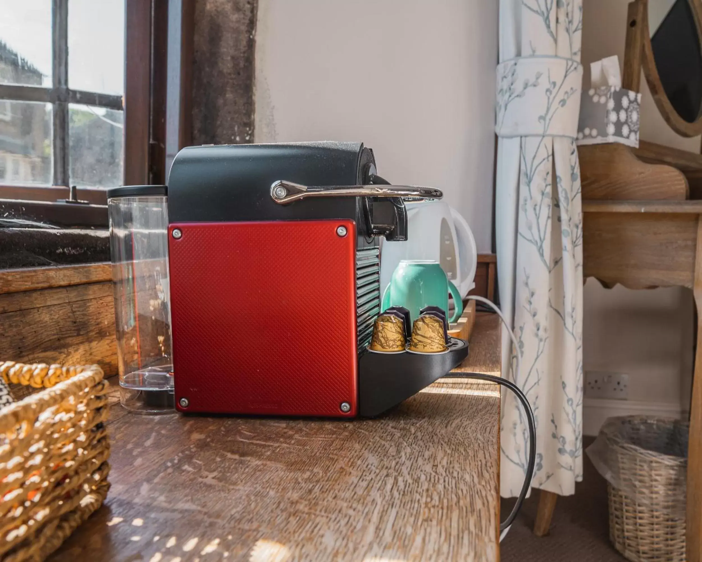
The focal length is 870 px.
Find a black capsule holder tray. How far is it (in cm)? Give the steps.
Location: (401, 375)
Endpoints: (358, 393), (467, 348)
Apparent size = sqrt((467 - 358)^2 + (393 - 348)^2) = 118 px
Real size ≈ 10.5 cm
Distance = focal length * real size / apparent size = 870 * 10.5 / 118 = 77.4 cm
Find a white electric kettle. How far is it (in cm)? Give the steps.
Location: (434, 244)
Endpoints: (382, 239), (476, 251)
Apparent size = sqrt((476 - 382)^2 + (251 - 239)^2) = 95 px
Real size ≈ 13.7 cm
Distance = focal length * real size / apparent size = 870 * 13.7 / 95 = 125.5 cm
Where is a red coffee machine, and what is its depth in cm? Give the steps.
Location: (285, 281)
Endpoints: (250, 145), (321, 414)
Apparent size = sqrt((321 - 250)^2 + (414 - 145)^2) = 278 px
Real size ≈ 24.8 cm
Distance = focal length * real size / apparent size = 870 * 24.8 / 278 = 77.6 cm
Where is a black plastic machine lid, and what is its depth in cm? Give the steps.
Location: (138, 191)
Endpoints: (107, 192), (168, 190)
Apparent size = sqrt((168 - 107)^2 + (192 - 190)^2) = 61 px
Real size ≈ 5.6 cm
Distance = focal length * real size / apparent size = 870 * 5.6 / 61 = 79.9 cm
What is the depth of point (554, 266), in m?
1.511
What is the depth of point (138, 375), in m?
0.858
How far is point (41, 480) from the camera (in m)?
0.550
